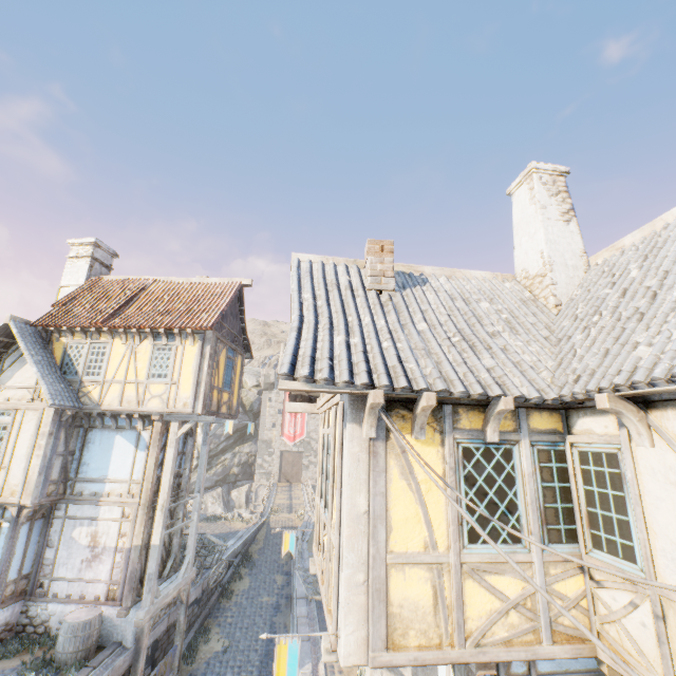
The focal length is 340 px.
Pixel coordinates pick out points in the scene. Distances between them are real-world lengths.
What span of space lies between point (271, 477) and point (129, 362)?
32.0 m

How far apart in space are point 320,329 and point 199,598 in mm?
16514

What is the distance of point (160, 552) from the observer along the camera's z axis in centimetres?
1103

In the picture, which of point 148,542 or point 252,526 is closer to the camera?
point 148,542

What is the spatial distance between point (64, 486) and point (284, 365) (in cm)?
1257

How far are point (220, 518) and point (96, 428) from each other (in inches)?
656

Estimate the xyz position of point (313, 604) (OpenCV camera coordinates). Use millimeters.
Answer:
(-959, 10307, 13062)

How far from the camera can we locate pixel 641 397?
145 inches

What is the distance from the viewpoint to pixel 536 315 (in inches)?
252

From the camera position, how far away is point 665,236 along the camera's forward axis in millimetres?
5133

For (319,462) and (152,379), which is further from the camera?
(152,379)

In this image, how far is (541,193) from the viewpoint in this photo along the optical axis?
7.30 metres

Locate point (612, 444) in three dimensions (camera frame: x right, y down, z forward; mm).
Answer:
(3269, 1266, 4031)

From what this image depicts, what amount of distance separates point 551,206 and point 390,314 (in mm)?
4672

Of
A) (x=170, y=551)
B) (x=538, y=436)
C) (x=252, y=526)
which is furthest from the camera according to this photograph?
(x=252, y=526)

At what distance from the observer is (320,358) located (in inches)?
172

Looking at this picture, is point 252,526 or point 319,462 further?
point 252,526

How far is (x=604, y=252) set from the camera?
6.57m

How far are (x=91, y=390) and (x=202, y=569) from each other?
359 inches

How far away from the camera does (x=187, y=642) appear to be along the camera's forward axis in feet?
44.9

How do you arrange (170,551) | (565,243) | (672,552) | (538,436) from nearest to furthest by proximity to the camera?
1. (672,552)
2. (538,436)
3. (565,243)
4. (170,551)

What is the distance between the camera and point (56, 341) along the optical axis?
1262cm

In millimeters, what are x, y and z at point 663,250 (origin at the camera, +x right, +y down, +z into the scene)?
(4651, -1244, 4824)
